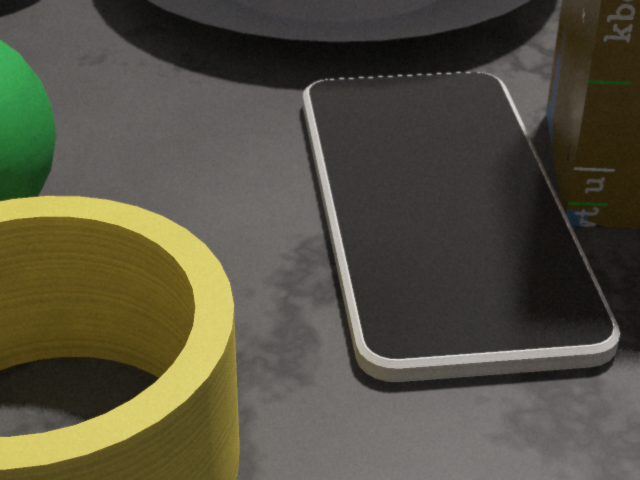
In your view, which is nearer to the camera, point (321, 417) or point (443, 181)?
point (321, 417)

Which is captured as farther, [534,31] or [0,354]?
[534,31]

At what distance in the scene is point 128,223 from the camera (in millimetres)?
311

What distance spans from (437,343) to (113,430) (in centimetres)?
11.1

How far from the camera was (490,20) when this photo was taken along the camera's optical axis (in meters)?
0.503

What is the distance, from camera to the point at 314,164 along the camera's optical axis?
41.9 cm

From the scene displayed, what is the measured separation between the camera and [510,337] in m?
0.338

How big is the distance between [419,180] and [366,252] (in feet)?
0.137

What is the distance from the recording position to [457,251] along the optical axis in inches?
14.50

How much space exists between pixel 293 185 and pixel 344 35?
7.6 centimetres

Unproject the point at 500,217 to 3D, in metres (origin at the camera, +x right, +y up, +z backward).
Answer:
(0.056, 0.007, -0.382)

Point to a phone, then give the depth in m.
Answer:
(449,232), 0.376 m

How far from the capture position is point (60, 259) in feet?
1.055

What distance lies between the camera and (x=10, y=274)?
32.1cm

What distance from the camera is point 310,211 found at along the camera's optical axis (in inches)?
15.65

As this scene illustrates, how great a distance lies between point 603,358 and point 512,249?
4.7 centimetres

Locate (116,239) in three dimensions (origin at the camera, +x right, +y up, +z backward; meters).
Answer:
(-0.051, 0.000, -0.314)

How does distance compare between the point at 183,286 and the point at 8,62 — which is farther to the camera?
the point at 8,62
